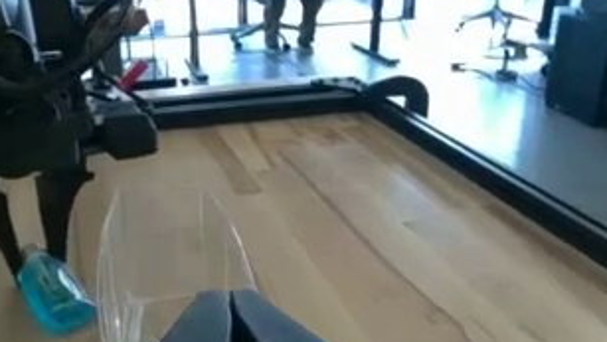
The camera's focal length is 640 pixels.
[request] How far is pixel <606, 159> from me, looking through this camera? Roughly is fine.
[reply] About 295 centimeters.
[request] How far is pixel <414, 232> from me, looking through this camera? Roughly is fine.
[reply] About 50 centimeters.
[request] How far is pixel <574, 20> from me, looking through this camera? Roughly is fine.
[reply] About 349 centimeters.
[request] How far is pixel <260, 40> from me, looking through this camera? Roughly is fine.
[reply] About 448 centimeters.
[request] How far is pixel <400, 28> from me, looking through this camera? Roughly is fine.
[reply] About 482 centimeters.
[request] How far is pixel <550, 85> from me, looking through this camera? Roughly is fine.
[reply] About 364 centimeters.
